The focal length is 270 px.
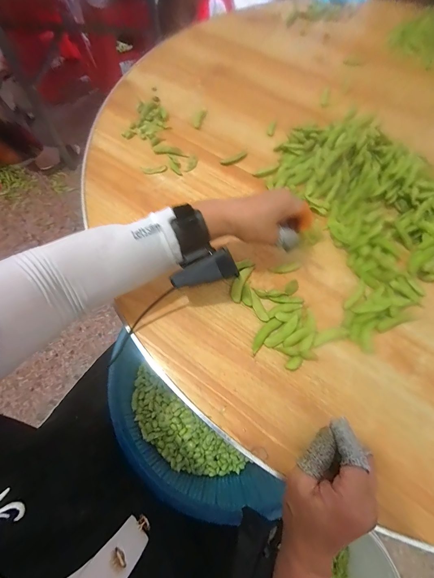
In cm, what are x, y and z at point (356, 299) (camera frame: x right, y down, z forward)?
(18.5, 1.4, 35.8)

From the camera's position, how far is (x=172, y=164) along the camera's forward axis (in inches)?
18.07

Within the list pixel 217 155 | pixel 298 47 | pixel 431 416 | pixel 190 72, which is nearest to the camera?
pixel 431 416

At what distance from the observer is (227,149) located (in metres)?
0.48

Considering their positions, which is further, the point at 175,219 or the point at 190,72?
the point at 190,72

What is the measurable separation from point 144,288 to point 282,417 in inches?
9.00

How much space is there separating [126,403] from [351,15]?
1121 mm

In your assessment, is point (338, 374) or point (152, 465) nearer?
point (338, 374)

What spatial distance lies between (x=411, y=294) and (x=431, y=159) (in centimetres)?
30.8

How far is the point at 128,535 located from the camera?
0.23 metres

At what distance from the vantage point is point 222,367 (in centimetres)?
32.3

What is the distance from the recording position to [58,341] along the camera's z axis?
3.646 feet

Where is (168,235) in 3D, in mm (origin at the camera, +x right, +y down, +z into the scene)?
(-50, -56, 281)

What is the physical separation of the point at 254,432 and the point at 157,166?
0.42 meters

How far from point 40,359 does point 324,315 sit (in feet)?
3.79

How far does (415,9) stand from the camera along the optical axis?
726 mm

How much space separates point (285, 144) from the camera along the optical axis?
467 mm

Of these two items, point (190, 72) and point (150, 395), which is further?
point (190, 72)

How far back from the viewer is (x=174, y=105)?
1.839ft

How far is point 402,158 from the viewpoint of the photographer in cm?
41.3

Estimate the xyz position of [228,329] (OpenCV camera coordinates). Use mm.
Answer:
(14, 51, 342)

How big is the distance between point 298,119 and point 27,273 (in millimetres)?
581

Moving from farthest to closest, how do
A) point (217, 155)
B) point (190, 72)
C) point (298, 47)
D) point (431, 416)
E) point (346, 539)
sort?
point (298, 47) > point (190, 72) > point (217, 155) > point (431, 416) > point (346, 539)
